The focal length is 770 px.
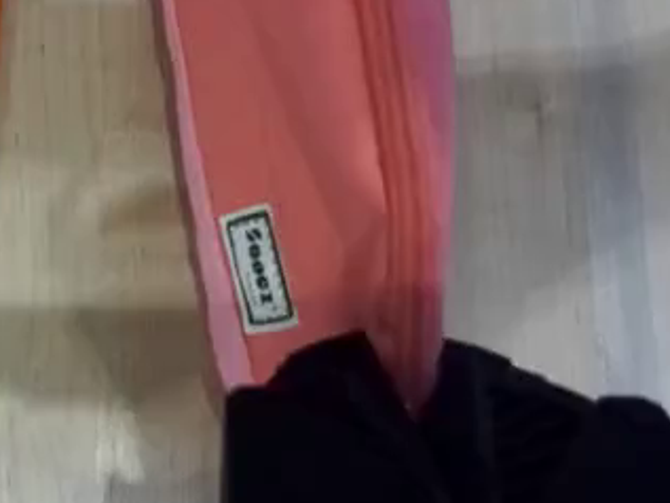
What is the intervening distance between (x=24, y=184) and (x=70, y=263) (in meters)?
0.032

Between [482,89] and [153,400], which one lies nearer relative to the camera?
[153,400]

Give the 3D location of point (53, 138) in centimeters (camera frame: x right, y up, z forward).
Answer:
(-9.9, 4.0, 26.3)

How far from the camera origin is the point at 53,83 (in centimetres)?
26.7

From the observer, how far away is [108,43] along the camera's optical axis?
27.6 cm

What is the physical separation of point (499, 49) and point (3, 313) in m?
0.211

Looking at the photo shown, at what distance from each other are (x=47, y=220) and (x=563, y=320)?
191 mm

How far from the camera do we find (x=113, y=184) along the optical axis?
26.6 centimetres

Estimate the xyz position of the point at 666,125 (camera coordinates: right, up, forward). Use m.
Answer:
(0.126, 0.048, 0.328)

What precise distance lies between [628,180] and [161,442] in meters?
0.203

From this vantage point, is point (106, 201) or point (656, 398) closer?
point (106, 201)

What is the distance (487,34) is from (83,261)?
17.8cm

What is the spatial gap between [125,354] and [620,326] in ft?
0.599

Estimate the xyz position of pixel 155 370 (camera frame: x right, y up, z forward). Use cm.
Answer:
(-6.1, -4.1, 25.6)

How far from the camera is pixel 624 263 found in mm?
312

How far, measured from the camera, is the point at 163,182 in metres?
0.271

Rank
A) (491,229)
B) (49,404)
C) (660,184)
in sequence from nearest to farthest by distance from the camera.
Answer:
(49,404) < (491,229) < (660,184)

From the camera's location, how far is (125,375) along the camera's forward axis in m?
0.254

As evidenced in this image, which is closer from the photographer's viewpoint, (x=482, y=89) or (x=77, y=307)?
(x=77, y=307)

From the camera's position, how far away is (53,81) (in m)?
0.268

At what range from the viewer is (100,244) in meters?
0.260

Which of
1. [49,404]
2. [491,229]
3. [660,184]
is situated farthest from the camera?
[660,184]

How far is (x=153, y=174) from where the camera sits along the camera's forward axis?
0.887 feet
